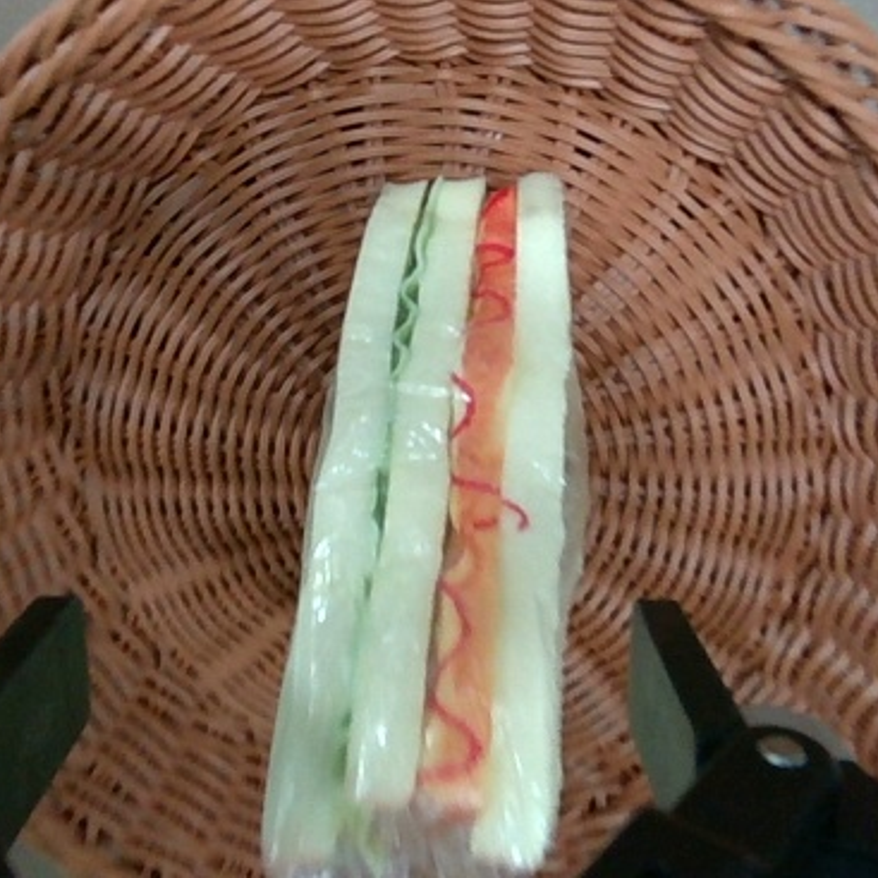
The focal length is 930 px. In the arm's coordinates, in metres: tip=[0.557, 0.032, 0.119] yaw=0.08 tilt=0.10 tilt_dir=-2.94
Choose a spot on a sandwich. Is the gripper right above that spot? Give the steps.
Sandwich: pixel (441, 496)
Going straight down, the gripper lands at: (374, 586)
Error right in the picture ≈ 0.011 m
Error up in the picture ≈ 0.013 m
Picture right, in the arm's axes = (cos(yaw), sin(yaw)) = (cos(0.08), sin(0.08)) = (0.997, 0.080)
Picture up, in the arm's axes = (-sin(yaw), cos(yaw)) = (-0.080, 0.997)
Move = error right * picture right + error up * picture up = 0.011 * (0.997, 0.080) + 0.013 * (-0.080, 0.997) = (0.010, 0.014) m
Target = tip + move = (0.557, 0.032) + (0.010, 0.014) = (0.567, 0.046) m
Length of the move = sqrt(0.010^2 + 0.014^2) = 0.017 m
Lined up (within 0.02 m)? 0.017 < 0.02, so yes
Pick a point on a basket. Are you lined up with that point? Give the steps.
Basket: pixel (142, 209)
Going straight down, the gripper lands at: (374, 586)
Error right in the picture ≈ -0.079 m
Error up in the picture ≈ 0.065 m
Picture right, in the arm's axes = (cos(yaw), sin(yaw)) = (cos(0.08), sin(0.08)) = (0.997, 0.080)
Picture up, in the arm's axes = (-sin(yaw), cos(yaw)) = (-0.080, 0.997)
Move = error right * picture right + error up * picture up = -0.079 * (0.997, 0.080) + 0.065 * (-0.080, 0.997) = (-0.084, 0.058) m
Target = tip + move = (0.557, 0.032) + (-0.084, 0.058) = (0.473, 0.090) m
Length of the move = sqrt((-0.084)^2 + 0.058^2) = 0.102 m
Lined up (within 0.02 m)? 0.102 >= 0.02, so no
